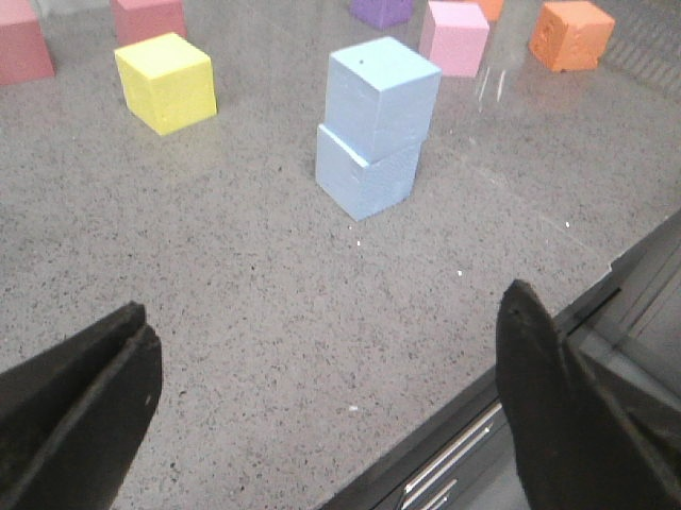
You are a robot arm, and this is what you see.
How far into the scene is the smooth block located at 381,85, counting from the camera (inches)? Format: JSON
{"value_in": 13.6}

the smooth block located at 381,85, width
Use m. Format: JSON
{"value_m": 0.079}

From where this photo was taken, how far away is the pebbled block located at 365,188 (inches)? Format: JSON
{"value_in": 15.9}

